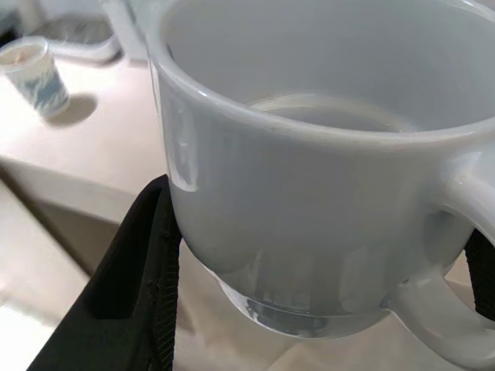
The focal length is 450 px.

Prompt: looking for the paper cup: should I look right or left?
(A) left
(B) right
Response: (A)

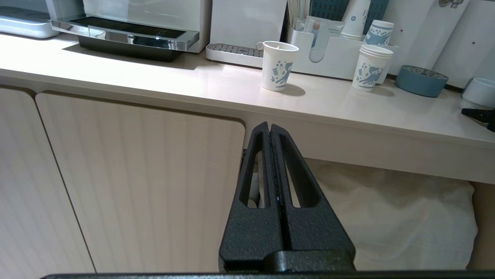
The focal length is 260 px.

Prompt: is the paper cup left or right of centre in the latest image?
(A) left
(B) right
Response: (B)

